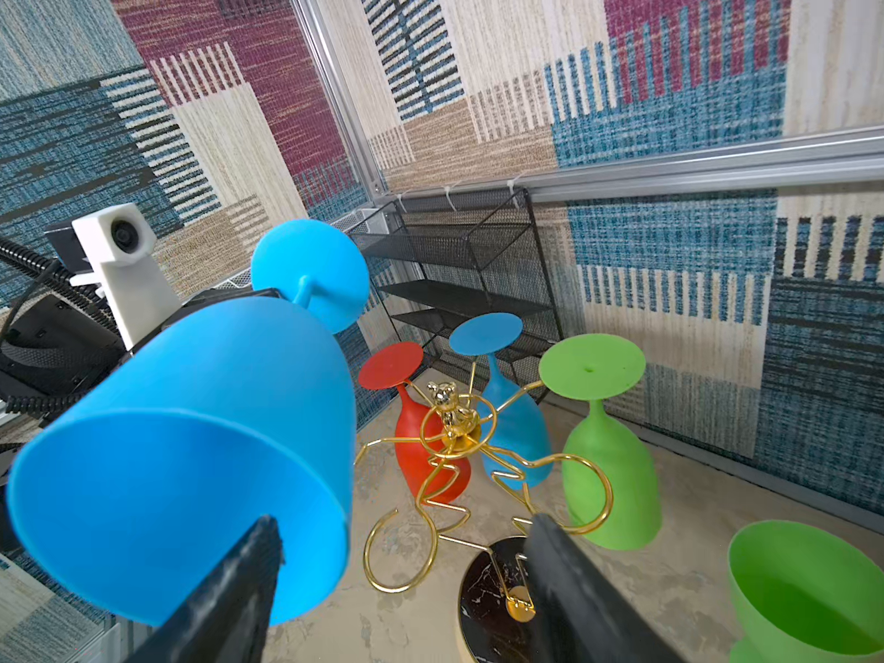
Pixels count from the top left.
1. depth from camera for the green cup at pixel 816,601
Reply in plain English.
Maybe 11.3 inches.
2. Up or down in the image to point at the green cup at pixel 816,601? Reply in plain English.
Nudge it down.
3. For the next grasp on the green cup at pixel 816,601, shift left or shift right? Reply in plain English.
The answer is right.
